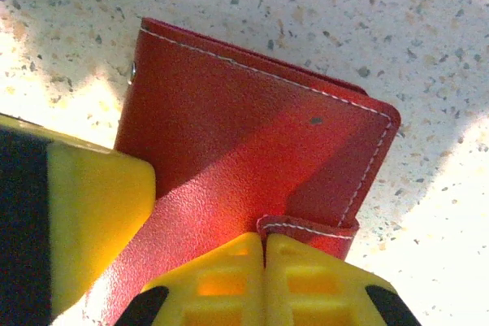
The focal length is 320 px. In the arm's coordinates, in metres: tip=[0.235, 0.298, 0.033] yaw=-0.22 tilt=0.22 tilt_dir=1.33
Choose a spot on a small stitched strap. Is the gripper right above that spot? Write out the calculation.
Small stitched strap: at (313, 231)
Spot straight below the gripper: (265, 214)
Offset right in the picture ≈ 0.014 m
Offset up in the picture ≈ 0.005 m, ignoring height (the point only appears below the landing spot because of the viewpoint)
Picture right, in the arm's axes = (cos(yaw), sin(yaw)) = (cos(-0.22), sin(-0.22)) = (0.976, -0.218)
Picture up, in the arm's axes = (-sin(yaw), cos(yaw)) = (0.218, 0.976)
Move = offset right * picture right + offset up * picture up = 0.014 * (0.976, -0.218) + 0.005 * (0.218, 0.976) = (0.015, 0.002) m
Target = tip + move = (0.235, 0.298) + (0.015, 0.002) = (0.250, 0.300) m
Distance to move = sqrt(0.015^2 + 0.002^2) = 0.015 m
Lined up (within 0.02 m)? 0.015 < 0.02, so yes
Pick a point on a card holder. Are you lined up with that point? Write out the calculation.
Card holder: at (244, 132)
Spot straight below the gripper: (265, 214)
Offset right in the picture ≈ -0.006 m
Offset up in the picture ≈ 0.035 m
Picture right, in the arm's axes = (cos(yaw), sin(yaw)) = (cos(-0.22), sin(-0.22)) = (0.976, -0.218)
Picture up, in the arm's axes = (-sin(yaw), cos(yaw)) = (0.218, 0.976)
Move = offset right * picture right + offset up * picture up = -0.006 * (0.976, -0.218) + 0.035 * (0.218, 0.976) = (0.002, 0.035) m
Target = tip + move = (0.235, 0.298) + (0.002, 0.035) = (0.237, 0.333) m
Distance to move = sqrt(0.002^2 + 0.035^2) = 0.035 m
Lined up (within 0.02 m)? 0.035 >= 0.02, so no
